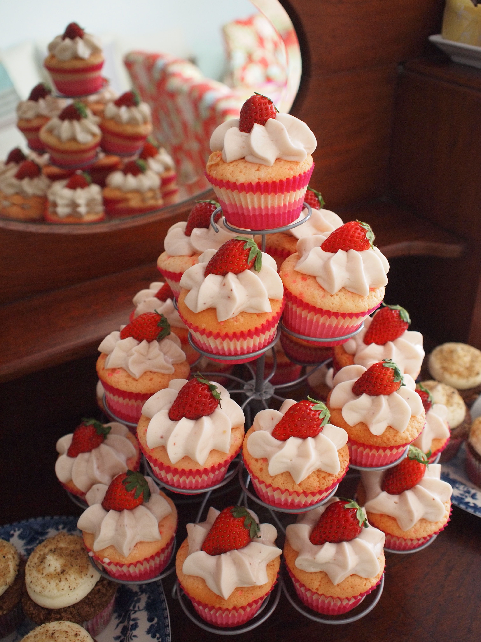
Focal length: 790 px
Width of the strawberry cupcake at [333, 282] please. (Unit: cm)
6.6 centimetres
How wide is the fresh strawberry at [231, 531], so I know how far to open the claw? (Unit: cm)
2.8 centimetres
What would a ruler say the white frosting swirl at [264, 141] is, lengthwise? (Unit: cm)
6.6 centimetres
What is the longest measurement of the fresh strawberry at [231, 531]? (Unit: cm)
4.0 centimetres
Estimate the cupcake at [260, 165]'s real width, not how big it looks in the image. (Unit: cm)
6.7 centimetres
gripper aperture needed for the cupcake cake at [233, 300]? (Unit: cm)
6.5 centimetres
